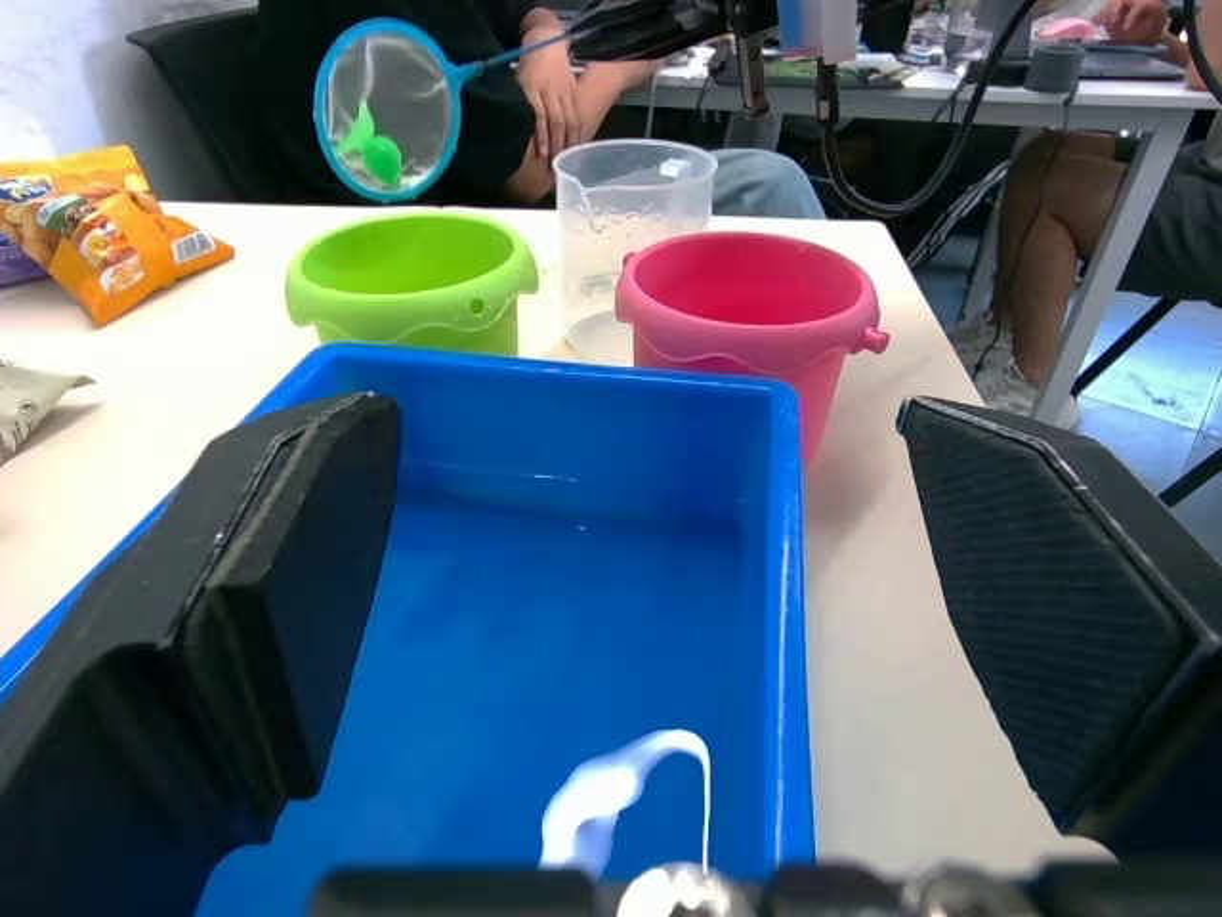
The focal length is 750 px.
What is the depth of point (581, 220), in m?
0.47
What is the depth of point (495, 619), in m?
0.28
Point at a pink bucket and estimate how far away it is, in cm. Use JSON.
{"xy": [745, 304], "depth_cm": 42.4}
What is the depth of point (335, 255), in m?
0.40
